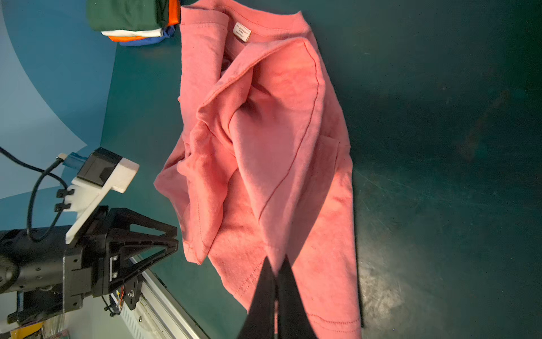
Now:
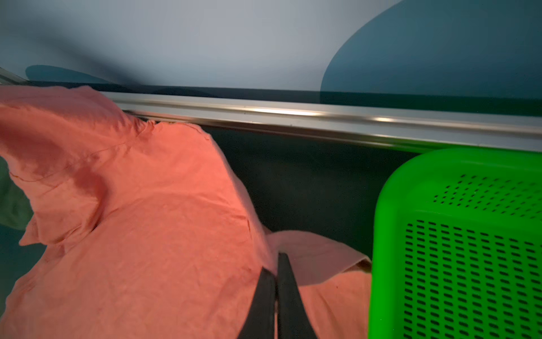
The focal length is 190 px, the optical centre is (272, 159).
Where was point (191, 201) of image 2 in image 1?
out of view
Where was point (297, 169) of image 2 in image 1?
out of view
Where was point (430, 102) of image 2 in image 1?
out of view
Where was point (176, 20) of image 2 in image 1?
out of view
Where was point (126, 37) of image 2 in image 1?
out of view
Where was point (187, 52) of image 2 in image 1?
out of view
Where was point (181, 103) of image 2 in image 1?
out of view
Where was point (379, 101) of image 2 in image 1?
out of view
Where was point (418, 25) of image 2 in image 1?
out of view
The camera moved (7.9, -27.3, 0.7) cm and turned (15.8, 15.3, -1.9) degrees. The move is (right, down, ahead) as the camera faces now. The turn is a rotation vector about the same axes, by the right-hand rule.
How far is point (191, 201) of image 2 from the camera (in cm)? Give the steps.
Same point in image 1: out of view, so can't triangulate
Estimated depth ≈ 31.4 cm
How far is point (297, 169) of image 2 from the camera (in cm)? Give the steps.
Same point in image 1: out of view, so can't triangulate
Estimated depth ≈ 28.8 cm
